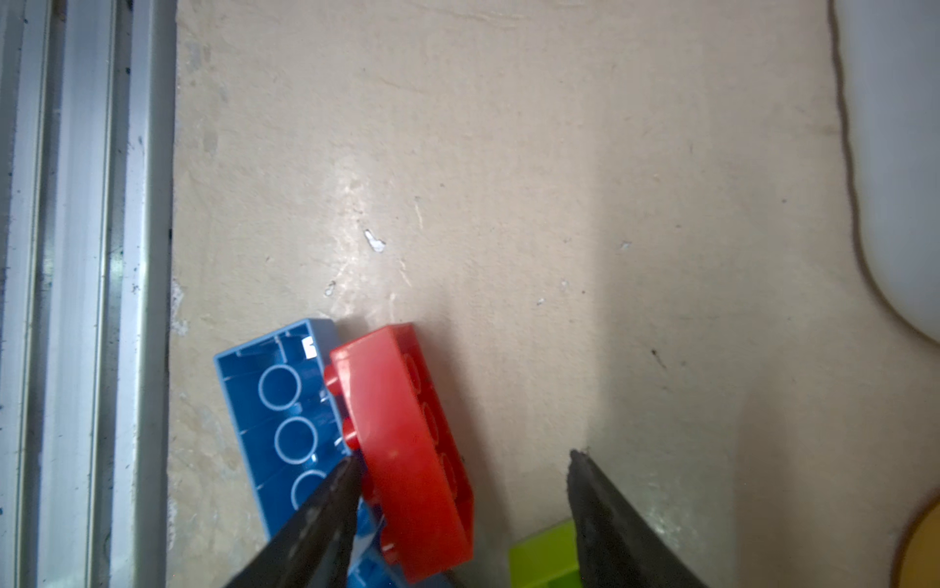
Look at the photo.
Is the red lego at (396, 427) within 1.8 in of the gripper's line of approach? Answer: Yes
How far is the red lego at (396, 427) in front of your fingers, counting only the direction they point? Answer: About 8 mm, forward only.
